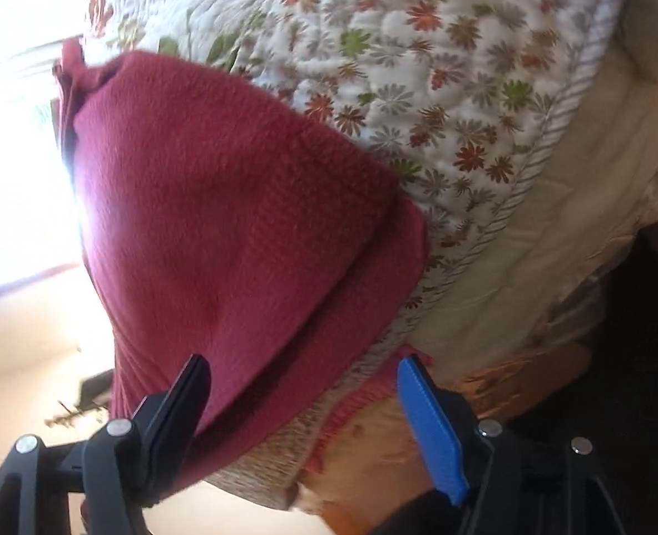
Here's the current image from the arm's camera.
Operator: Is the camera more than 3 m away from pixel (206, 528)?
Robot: No
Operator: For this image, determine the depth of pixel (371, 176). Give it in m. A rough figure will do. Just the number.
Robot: 0.14
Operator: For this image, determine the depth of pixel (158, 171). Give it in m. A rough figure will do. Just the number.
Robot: 0.18
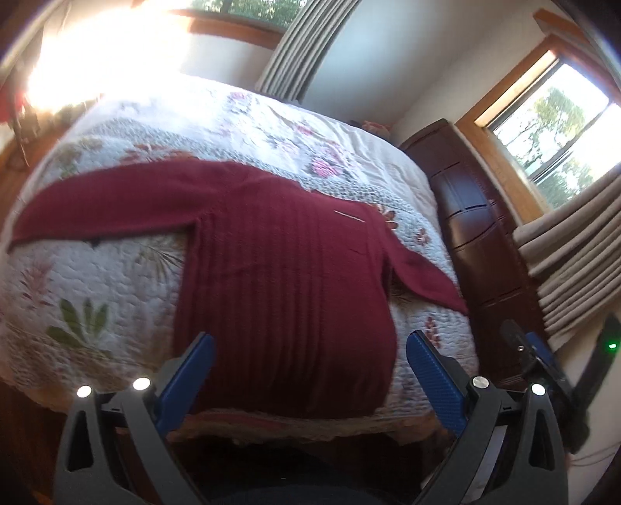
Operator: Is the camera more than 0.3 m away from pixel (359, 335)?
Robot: Yes
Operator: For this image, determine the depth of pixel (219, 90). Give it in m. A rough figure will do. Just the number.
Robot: 0.99
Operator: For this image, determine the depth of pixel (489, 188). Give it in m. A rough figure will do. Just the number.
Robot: 1.05
